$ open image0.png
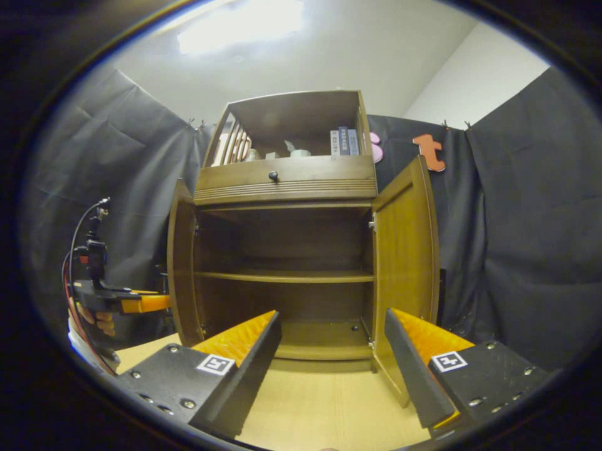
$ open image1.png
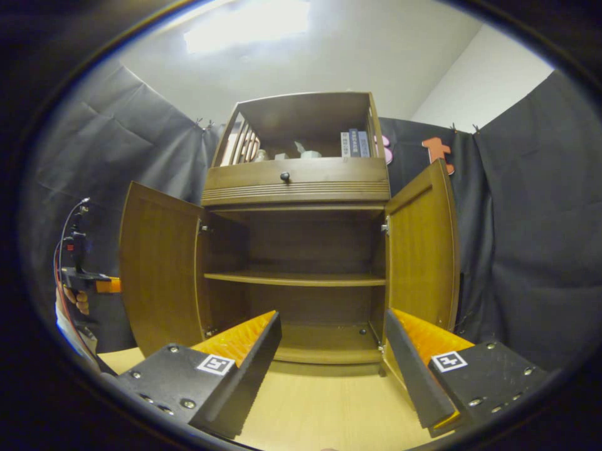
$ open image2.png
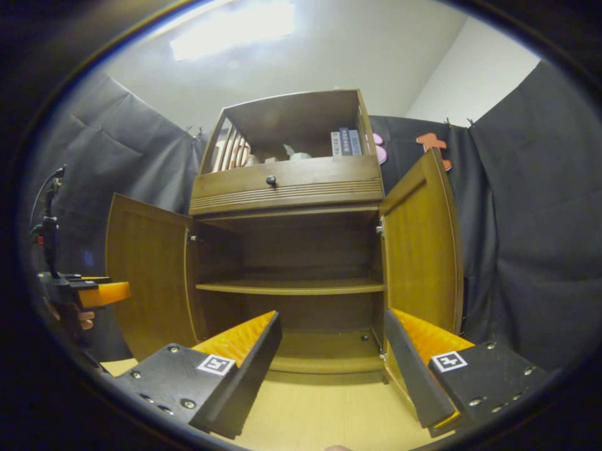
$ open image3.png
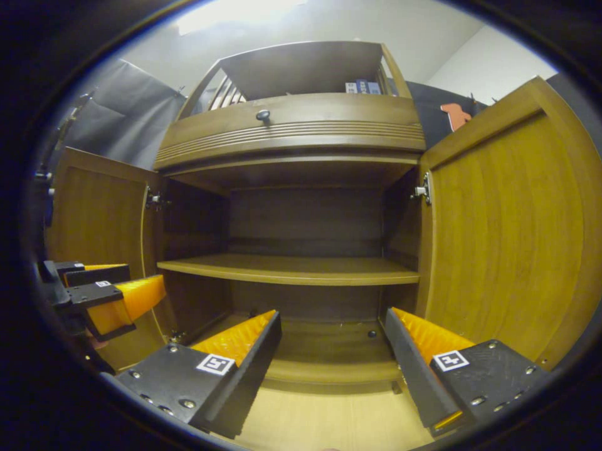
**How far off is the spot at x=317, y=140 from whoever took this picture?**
The camera sees the spot at x=317, y=140 at a depth of 30 centimetres.

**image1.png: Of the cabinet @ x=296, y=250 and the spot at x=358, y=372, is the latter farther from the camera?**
no

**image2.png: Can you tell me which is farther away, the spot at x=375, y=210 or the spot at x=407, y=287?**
Ranking the spot at x=375, y=210 and the spot at x=407, y=287 by depth, the farther comes out as the spot at x=375, y=210.

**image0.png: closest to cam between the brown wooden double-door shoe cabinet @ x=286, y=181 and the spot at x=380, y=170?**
Weighing the brown wooden double-door shoe cabinet @ x=286, y=181 against the spot at x=380, y=170 for camera distance, the nearer is the brown wooden double-door shoe cabinet @ x=286, y=181.

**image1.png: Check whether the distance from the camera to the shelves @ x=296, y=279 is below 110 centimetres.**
yes

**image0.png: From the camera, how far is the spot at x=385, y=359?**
From the lens, the spot at x=385, y=359 is about 37 centimetres away.

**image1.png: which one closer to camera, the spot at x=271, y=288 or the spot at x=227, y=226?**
Between the spot at x=227, y=226 and the spot at x=271, y=288, the nearer to the camera turns out to be the spot at x=227, y=226.

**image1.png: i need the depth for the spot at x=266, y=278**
The distance from the camera to the spot at x=266, y=278 is 58 centimetres.

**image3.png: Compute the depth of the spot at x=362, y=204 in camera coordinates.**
Along the camera's viewing axis, the spot at x=362, y=204 is 64 centimetres out.

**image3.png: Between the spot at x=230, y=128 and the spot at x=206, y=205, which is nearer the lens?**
Between the spot at x=206, y=205 and the spot at x=230, y=128, the one that comes first in depth is the spot at x=230, y=128.

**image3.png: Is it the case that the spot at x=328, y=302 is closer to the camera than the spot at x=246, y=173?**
no

